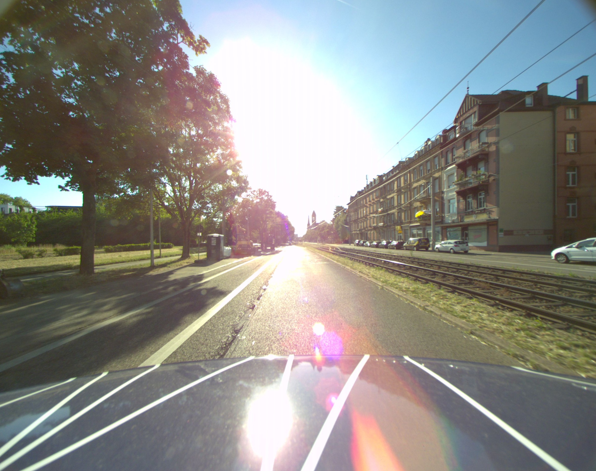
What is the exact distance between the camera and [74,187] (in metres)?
10.3

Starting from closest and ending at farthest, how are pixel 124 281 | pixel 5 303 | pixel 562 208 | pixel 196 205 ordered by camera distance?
1. pixel 5 303
2. pixel 124 281
3. pixel 196 205
4. pixel 562 208

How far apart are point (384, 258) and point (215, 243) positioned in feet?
47.9

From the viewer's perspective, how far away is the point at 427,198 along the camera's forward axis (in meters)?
37.7

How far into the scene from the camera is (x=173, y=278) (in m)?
10.5

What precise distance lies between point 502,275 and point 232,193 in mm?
19024

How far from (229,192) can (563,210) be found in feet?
113

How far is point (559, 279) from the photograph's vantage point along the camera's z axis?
888 cm

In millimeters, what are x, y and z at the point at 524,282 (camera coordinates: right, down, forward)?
(8468, 1765, 8550)

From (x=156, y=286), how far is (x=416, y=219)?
4299 cm

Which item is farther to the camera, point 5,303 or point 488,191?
point 488,191

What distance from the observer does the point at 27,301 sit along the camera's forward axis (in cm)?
619

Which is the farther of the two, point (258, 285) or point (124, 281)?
point (124, 281)

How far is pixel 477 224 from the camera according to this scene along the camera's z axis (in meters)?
27.3

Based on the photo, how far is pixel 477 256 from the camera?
75.4ft

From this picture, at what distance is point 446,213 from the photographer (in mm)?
32823

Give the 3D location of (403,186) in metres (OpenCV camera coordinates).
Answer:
(20.88, -9.67, 45.35)

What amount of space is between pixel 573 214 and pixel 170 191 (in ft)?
134

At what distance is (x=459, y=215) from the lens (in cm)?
3045

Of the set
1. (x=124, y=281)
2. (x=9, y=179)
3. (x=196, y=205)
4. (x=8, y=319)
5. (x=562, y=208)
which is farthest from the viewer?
(x=562, y=208)

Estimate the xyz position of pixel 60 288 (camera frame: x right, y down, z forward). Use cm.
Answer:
(-859, 190, 772)

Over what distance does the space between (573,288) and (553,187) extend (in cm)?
2565
